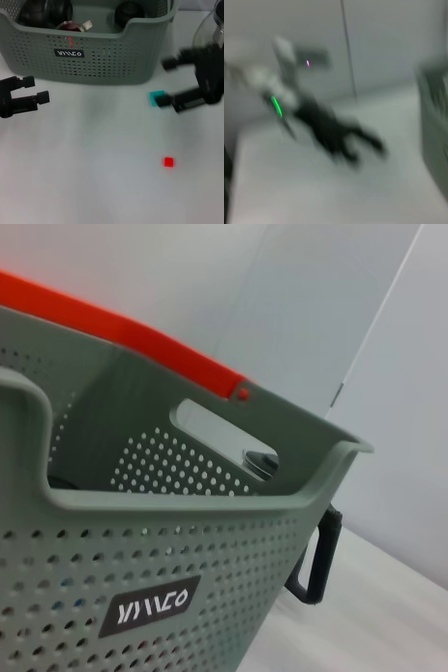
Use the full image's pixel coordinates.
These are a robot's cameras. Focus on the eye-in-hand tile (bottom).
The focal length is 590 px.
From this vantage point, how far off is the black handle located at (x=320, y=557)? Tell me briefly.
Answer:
Maybe 55 cm.
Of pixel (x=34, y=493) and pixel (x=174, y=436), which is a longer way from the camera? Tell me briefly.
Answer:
Pixel (x=174, y=436), I'd say.
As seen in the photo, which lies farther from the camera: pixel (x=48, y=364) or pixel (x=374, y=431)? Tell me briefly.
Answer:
Pixel (x=374, y=431) is the farther one.
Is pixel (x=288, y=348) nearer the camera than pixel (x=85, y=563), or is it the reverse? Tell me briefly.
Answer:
Pixel (x=85, y=563) is in front.
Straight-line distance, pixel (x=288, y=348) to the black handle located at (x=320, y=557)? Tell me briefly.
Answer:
approx 32 cm
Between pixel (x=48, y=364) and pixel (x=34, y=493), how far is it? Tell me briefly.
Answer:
Straight line: 30 cm.
